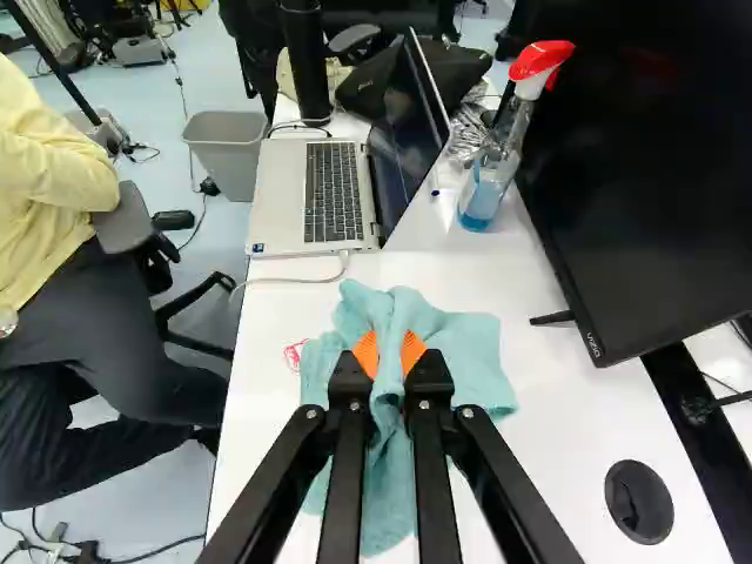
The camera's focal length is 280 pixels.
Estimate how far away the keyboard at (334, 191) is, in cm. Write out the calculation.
Physical size ≈ 10.0 cm
Endpoints: (306, 193), (358, 190)
Size in pixels = √((358 − 306)² + (193 − 190)²) = 52 px
Depth = focal length × physical size ÷ size in pixels = 280 × 10.0 ÷ 52 = 53.8 cm
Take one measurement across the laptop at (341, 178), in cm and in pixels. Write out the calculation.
Physical size ≈ 36.3 cm
Endpoints: (247, 251), (442, 102)
Size in pixels = √((442 − 247)² + (251 − 102)²) = 245 px
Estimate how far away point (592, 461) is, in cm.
35.2
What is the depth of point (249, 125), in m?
1.37
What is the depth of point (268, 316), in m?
0.42
